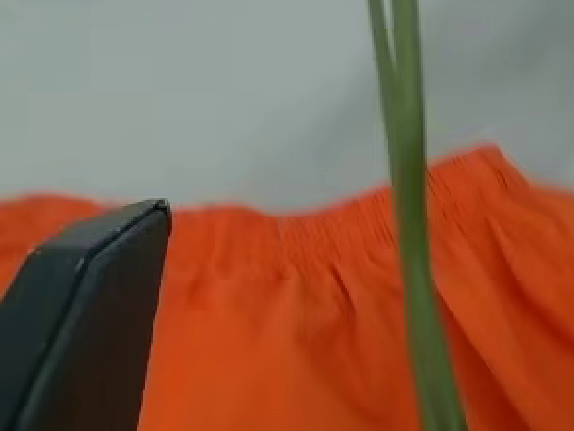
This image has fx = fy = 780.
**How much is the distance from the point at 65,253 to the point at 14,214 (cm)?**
23.6 centimeters

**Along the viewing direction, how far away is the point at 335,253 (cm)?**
28.9 centimeters

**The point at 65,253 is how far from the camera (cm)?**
8.2 centimeters

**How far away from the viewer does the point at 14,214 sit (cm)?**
30.4 centimeters

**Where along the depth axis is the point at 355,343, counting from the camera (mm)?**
261 millimeters

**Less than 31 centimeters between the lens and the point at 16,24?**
nope

